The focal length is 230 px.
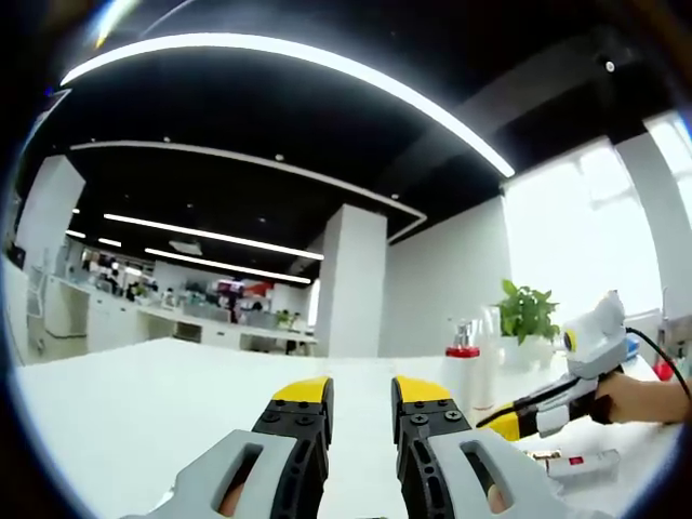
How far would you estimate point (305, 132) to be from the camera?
82.58 inches

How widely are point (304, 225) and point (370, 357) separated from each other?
250.7cm

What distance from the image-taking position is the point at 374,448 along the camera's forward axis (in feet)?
0.716

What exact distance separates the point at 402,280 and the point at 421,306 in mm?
691

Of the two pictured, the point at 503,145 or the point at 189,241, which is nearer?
the point at 503,145

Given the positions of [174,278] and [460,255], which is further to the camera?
[174,278]

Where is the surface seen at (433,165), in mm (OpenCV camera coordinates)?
(898, -1274, 2403)

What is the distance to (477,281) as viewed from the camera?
2.506 m

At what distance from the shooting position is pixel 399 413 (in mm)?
80

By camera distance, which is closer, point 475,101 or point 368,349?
point 475,101

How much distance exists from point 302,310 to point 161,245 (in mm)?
4059

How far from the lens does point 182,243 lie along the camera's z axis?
14.073 feet

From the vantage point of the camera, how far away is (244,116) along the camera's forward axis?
5.926 feet

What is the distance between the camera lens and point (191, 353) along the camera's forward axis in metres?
0.552

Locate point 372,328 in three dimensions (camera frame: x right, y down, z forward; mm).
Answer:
(198, 708, 2920)

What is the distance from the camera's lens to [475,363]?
0.771 feet

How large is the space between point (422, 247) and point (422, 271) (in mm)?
427
